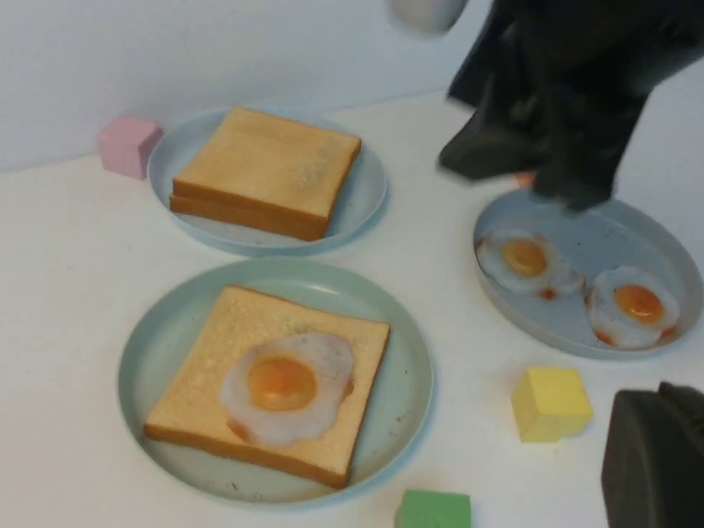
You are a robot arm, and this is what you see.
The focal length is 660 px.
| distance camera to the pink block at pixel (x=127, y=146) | 52.5 centimetres |
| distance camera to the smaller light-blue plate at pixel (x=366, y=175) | 58.6 centimetres |
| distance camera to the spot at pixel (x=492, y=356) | 45.1 centimetres |
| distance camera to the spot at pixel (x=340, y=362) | 39.1 centimetres |
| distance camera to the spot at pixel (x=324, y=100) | 64.1 centimetres |
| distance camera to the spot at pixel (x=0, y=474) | 35.8 centimetres |
